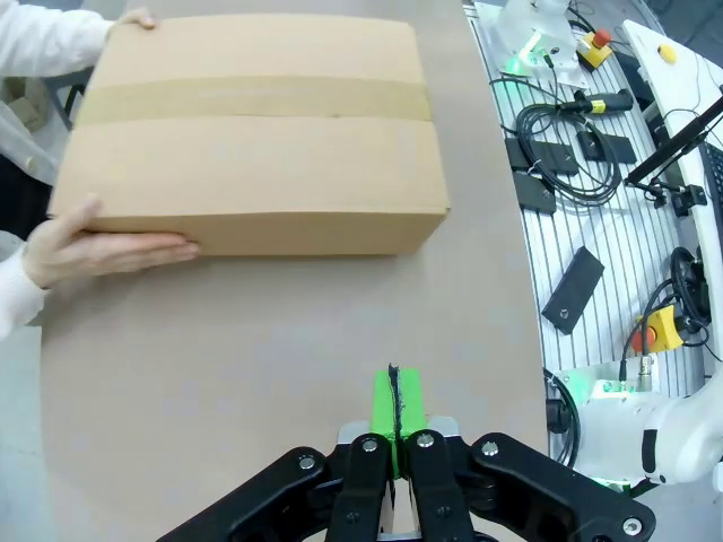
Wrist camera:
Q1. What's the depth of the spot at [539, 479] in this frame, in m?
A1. Approximately 0.082 meters.

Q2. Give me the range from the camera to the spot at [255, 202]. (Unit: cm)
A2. 33.1 centimeters or so.

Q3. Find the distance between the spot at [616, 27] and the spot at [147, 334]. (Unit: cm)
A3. That's roughly 309.6 centimeters.

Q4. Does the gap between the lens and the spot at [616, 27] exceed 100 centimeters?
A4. Yes

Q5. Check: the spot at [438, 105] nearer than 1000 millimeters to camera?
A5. Yes

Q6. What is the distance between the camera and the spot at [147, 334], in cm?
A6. Looks like 40.3 centimeters.

